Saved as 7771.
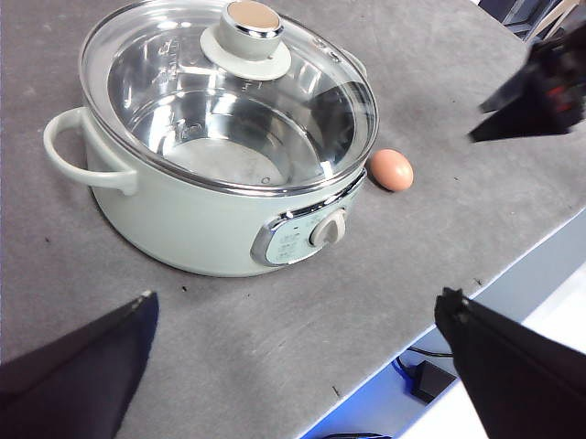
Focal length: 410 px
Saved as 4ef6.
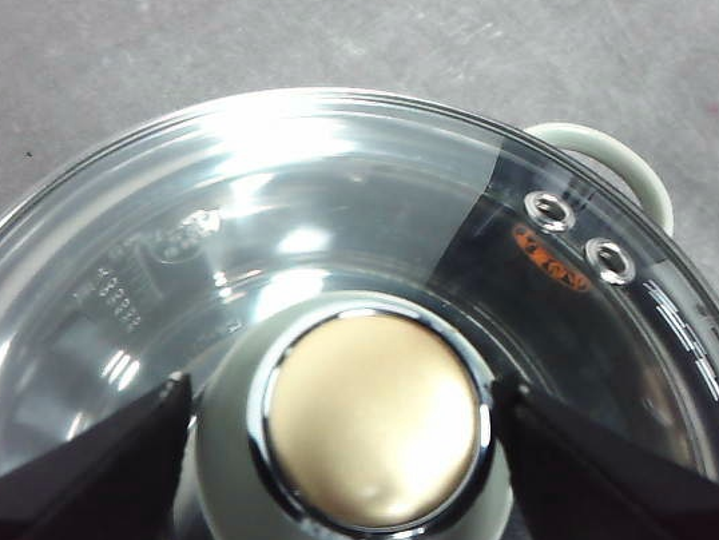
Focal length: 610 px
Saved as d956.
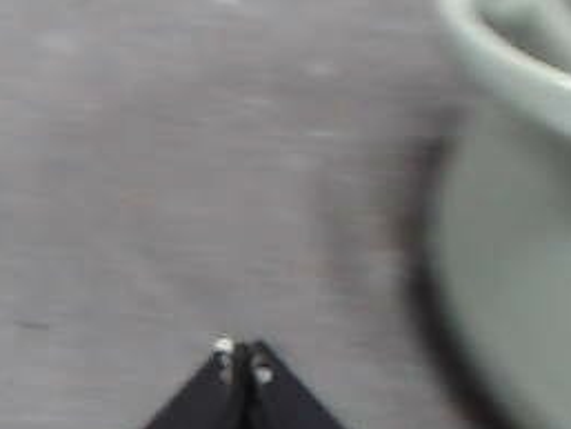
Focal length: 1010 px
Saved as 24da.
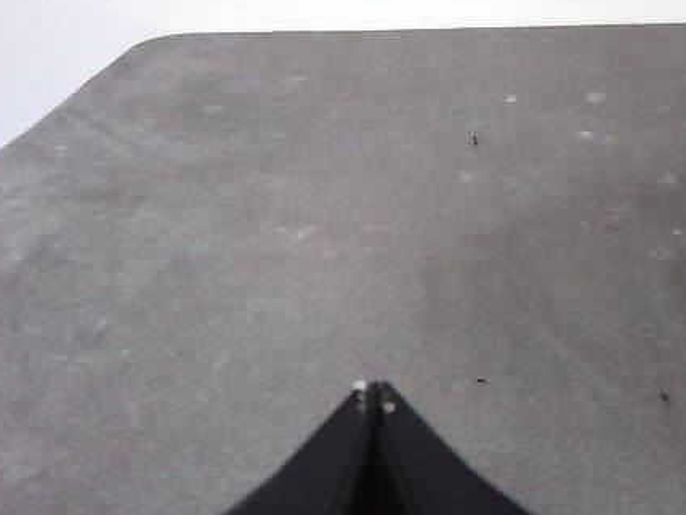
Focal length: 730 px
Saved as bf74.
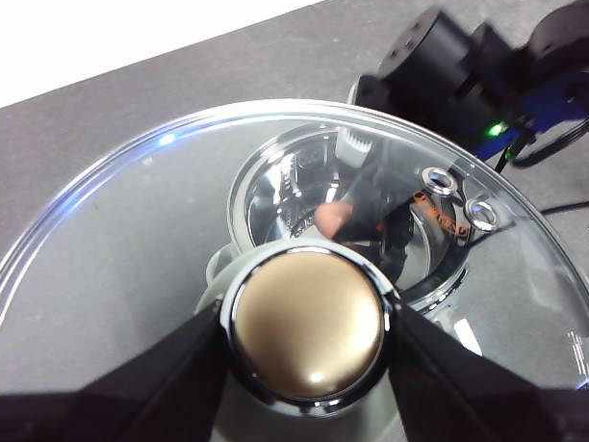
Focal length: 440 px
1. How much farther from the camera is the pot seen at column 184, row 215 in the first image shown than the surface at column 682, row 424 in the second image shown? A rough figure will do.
10 cm.
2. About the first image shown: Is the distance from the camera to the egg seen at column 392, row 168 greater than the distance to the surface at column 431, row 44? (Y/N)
N.
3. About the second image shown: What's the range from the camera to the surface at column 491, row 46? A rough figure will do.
42 cm.
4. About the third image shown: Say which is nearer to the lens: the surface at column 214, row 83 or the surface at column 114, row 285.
The surface at column 114, row 285.
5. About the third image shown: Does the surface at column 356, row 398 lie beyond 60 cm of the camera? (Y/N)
N.
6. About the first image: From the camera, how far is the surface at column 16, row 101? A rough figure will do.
44 cm.
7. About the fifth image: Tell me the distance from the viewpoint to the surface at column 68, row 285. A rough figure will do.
53 cm.
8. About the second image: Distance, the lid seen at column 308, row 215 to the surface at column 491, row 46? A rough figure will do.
26 cm.
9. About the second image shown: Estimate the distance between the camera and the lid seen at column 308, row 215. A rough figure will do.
23 cm.
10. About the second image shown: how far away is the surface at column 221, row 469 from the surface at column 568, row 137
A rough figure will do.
19 cm.
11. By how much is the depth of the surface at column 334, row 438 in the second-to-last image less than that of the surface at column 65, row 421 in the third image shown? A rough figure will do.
17 cm.
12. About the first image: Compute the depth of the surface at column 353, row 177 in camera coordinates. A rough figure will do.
33 cm.
